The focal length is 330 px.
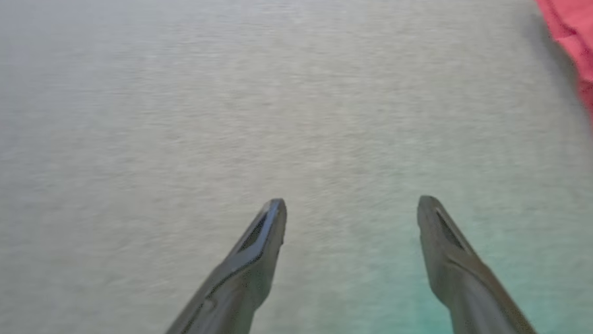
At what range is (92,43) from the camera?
0.24 metres

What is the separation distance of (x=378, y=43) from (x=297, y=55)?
0.161ft

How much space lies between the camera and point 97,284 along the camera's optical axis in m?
0.14

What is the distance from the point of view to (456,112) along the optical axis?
0.15 metres

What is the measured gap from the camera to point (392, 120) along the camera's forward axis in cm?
15.5

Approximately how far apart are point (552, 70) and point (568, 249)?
0.10 m

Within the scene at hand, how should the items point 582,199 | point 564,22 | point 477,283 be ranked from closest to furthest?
point 477,283, point 582,199, point 564,22

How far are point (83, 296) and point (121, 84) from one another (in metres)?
0.12

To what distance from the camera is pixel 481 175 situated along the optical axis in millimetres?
129

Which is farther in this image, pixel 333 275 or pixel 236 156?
pixel 236 156

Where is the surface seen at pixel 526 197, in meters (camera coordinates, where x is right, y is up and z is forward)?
(0.094, -0.012, 0.120)

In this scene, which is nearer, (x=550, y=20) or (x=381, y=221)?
(x=381, y=221)

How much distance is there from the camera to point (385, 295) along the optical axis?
11.1 cm

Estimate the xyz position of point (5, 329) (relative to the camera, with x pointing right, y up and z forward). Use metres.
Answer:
(-0.113, -0.063, 0.136)

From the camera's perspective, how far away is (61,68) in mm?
229

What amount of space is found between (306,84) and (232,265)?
12.1cm

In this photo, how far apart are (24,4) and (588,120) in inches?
17.30

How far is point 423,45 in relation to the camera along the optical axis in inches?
7.29

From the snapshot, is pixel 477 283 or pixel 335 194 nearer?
pixel 477 283

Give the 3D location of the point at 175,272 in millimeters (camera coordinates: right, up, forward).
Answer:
(-47, -41, 133)

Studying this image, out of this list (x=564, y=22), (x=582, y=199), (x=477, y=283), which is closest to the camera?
(x=477, y=283)

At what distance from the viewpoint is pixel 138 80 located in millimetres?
204

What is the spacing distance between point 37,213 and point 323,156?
0.434 ft
